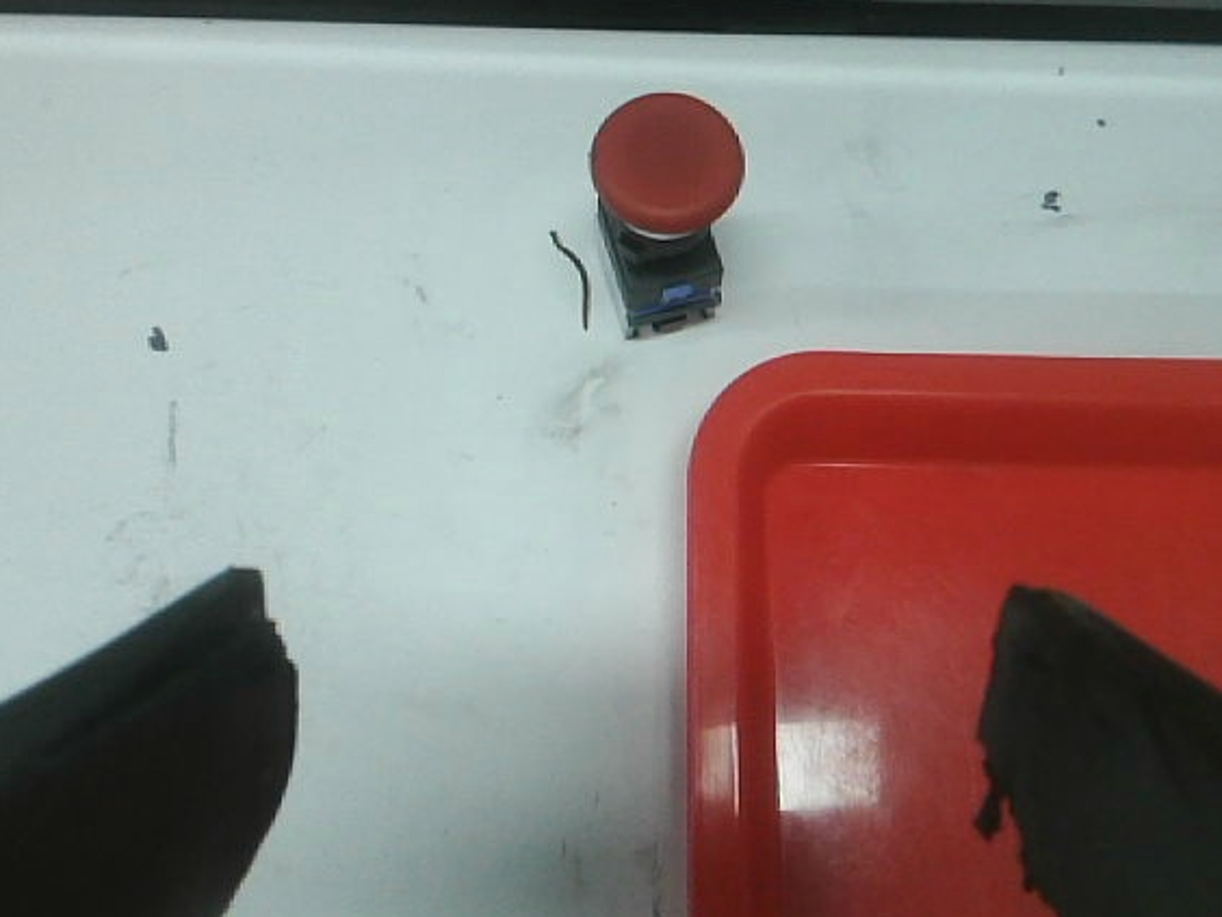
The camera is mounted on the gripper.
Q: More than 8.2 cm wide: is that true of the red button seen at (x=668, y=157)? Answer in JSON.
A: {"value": false}
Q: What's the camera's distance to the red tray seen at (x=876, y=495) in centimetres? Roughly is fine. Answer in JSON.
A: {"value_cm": 31}
